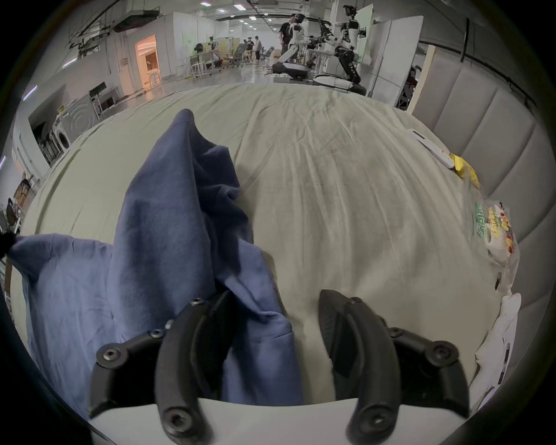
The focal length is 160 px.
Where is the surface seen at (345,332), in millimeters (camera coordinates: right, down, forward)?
(33, 54, 65)

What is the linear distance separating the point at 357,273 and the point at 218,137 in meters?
0.23

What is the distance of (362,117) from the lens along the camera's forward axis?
0.29 m

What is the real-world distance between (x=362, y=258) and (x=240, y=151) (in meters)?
0.17

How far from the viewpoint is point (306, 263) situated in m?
0.12

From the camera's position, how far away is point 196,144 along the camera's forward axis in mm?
137

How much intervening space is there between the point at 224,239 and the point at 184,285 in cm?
4.7

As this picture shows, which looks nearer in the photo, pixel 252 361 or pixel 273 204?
pixel 252 361

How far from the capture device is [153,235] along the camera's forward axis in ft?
0.30

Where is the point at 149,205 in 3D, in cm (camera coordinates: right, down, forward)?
(-9.4, -1.2, 9.6)

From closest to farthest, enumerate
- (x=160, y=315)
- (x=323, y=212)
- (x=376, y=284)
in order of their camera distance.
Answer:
(x=160, y=315)
(x=376, y=284)
(x=323, y=212)

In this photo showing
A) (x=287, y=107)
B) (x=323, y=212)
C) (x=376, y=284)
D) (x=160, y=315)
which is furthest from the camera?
(x=287, y=107)

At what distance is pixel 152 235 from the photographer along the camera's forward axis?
9.2 cm

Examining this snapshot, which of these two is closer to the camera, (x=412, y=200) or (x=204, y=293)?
(x=204, y=293)

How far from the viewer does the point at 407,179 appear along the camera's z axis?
0.592ft

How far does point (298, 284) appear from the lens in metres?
0.11

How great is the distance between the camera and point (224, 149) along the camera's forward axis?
14.7cm

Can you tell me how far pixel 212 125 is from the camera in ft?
0.73

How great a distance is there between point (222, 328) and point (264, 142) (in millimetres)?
202

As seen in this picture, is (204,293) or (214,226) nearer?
(204,293)

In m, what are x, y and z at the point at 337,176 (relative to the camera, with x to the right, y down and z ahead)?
(0.064, -0.050, 0.168)

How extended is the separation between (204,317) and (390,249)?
0.492 ft

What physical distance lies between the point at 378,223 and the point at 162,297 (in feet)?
0.61
